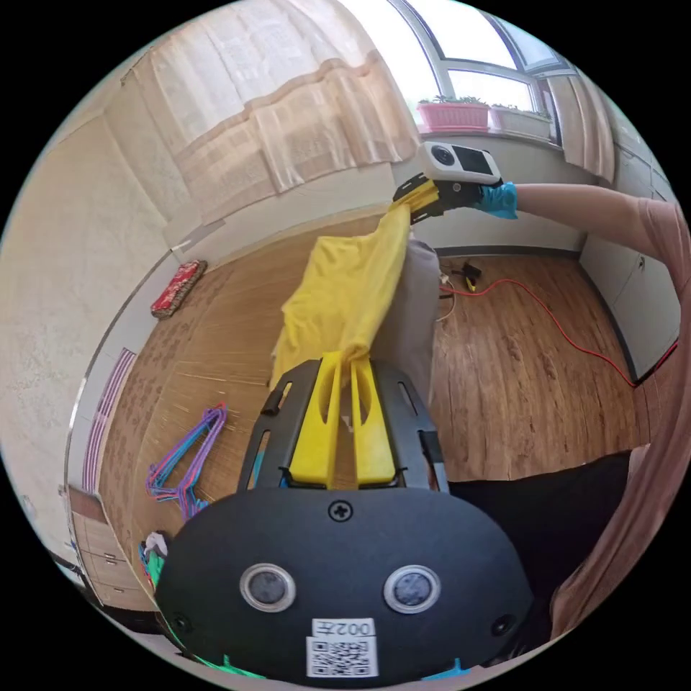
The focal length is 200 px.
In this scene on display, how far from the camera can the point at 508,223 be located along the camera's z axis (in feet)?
3.210

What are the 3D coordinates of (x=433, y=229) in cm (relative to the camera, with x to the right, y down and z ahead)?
(57.0, -82.1, 116.6)

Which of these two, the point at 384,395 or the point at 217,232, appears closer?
the point at 384,395

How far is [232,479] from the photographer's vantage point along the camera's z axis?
14.70 inches

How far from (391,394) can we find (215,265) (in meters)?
1.798

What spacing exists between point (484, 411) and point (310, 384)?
0.923 meters

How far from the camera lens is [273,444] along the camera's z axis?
0.068m

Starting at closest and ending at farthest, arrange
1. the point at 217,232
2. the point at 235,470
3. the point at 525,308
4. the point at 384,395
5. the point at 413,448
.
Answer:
1. the point at 413,448
2. the point at 384,395
3. the point at 235,470
4. the point at 525,308
5. the point at 217,232

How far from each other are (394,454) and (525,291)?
1.485 m

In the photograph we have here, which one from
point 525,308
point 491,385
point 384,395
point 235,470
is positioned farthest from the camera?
point 525,308

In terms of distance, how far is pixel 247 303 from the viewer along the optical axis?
0.780 m

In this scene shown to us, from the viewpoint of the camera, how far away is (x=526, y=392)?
0.710 m

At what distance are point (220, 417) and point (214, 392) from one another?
167 mm

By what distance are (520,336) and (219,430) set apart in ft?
4.399

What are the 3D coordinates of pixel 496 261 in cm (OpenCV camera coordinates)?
(106.7, -65.1, 116.6)

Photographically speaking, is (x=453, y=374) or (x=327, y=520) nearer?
(x=327, y=520)

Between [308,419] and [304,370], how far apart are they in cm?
3.1

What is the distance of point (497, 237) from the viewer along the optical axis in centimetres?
109.0

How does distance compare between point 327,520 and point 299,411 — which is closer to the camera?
point 327,520

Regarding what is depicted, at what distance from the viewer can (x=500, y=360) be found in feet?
2.732

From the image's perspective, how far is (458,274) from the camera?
1146mm

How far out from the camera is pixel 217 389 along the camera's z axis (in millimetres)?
563

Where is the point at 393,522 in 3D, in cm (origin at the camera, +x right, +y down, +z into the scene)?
(1.2, 4.6, 4.2)
